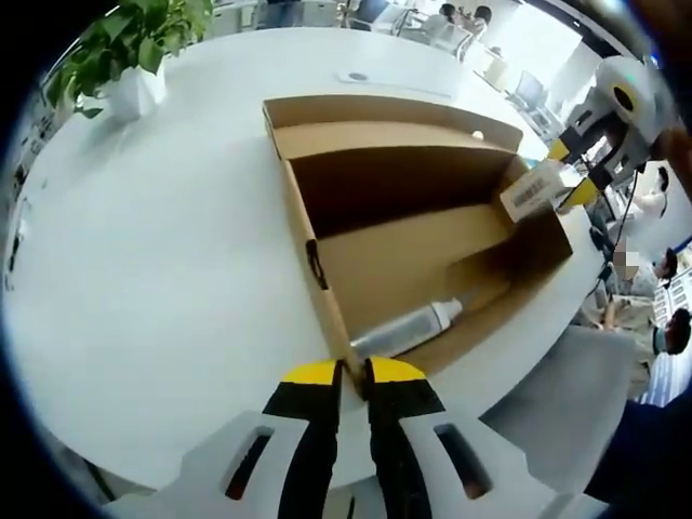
At what distance from the camera does point (343, 112) appear, in mm? No need to be exact. Answer in JSON. -> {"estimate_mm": 263}
At what distance from the camera does point (542, 262) appear, in mm? No need to be exact. Answer in JSON. -> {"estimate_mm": 233}
At what distance from the camera does point (390, 208) appear, in mm? No need to be exact. Answer in JSON. -> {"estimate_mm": 238}
